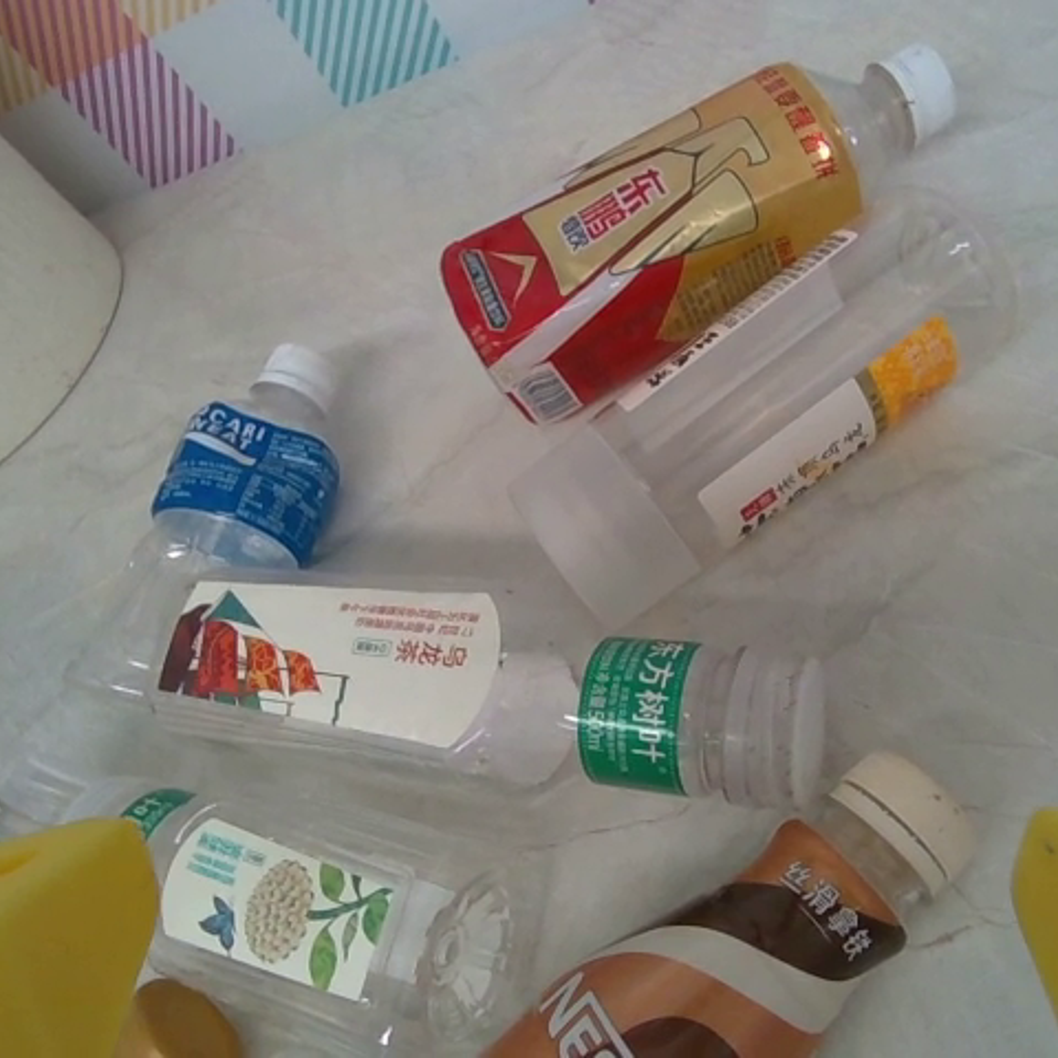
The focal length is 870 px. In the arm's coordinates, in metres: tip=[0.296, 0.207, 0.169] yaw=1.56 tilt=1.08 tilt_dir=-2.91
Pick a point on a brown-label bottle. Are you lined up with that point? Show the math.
Brown-label bottle: at (730, 959)
Where the gripper would land if it went straight down: (810, 967)
Error right in the image ≈ -0.015 m
Error up in the image ≈ 0.002 m
Image right, in the arm's axes = (cos(yaw), sin(yaw)) = (cos(1.56), sin(1.56)) = (0.011, 1.000)
Image up, in the arm's axes = (-sin(yaw), cos(yaw)) = (-1.000, 0.011)
Move = error right * image right + error up * image up = -0.015 * (0.011, 1.000) + 0.002 * (-1.000, 0.011) = (-0.002, -0.015) m
Target = tip + move = (0.296, 0.207) + (-0.002, -0.015) = (0.294, 0.192) m
Distance to move = sqrt((-0.002)^2 + (-0.015)^2) = 0.015 m
Lined up (within 0.02 m)? 0.015 < 0.02, so yes
